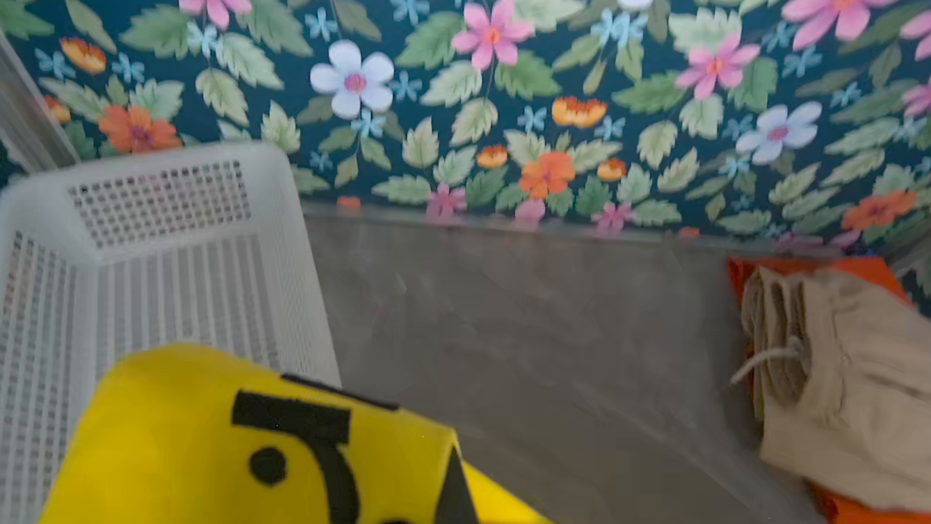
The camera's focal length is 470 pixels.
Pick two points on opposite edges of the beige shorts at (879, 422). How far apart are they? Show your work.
Real size ≈ 22.5 cm
Edges: (850, 498), (921, 314)
Size in the image = √((921 − 850)² + (498 − 314)²) = 197 px
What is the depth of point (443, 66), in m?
0.484
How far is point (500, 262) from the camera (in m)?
0.608
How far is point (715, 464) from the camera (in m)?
0.504
